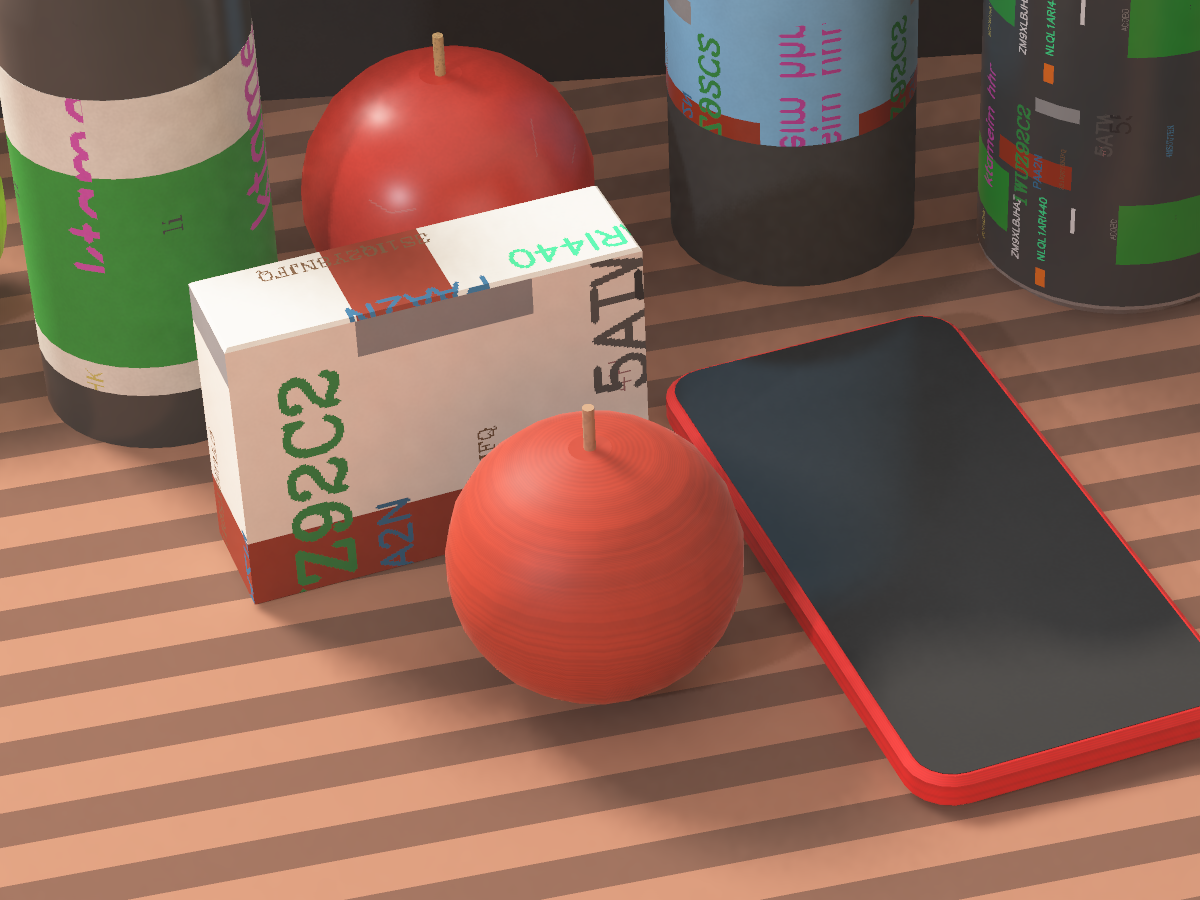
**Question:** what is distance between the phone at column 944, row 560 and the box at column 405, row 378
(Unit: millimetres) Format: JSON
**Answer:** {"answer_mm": 122}

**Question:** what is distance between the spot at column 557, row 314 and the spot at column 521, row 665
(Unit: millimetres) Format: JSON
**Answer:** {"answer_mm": 81}

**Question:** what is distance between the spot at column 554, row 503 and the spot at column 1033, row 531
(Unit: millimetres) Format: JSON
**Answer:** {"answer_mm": 119}

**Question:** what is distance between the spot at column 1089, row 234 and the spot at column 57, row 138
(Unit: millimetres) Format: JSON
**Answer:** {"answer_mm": 239}

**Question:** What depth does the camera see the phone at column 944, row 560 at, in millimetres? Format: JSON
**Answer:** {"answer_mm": 802}

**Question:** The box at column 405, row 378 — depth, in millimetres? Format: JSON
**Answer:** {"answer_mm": 790}

